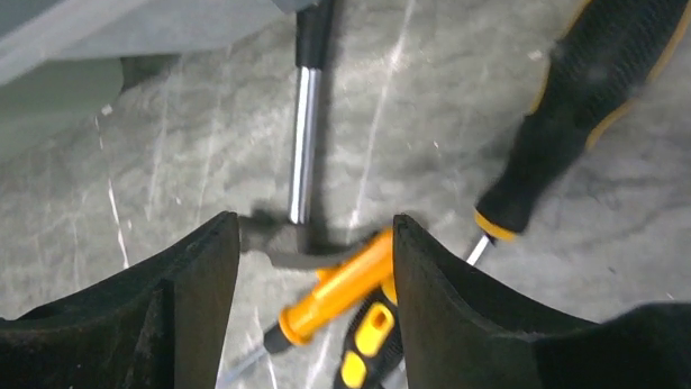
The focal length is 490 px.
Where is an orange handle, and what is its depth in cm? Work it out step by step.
Position in the image: (348, 283)
Opposite edges: (330, 272), (355, 304)
Apparent span = sqrt((355 - 330)**2 + (304 - 272)**2) = 41 px
Physical span ~ 1.7 cm
Depth = focal length * physical span / apparent span = 490 * 1.7 / 41 = 20.3 cm
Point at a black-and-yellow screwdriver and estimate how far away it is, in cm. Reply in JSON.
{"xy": [612, 50], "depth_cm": 14.0}
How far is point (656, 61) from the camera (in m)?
0.143
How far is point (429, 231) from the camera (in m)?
0.200
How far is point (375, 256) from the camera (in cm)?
19.7
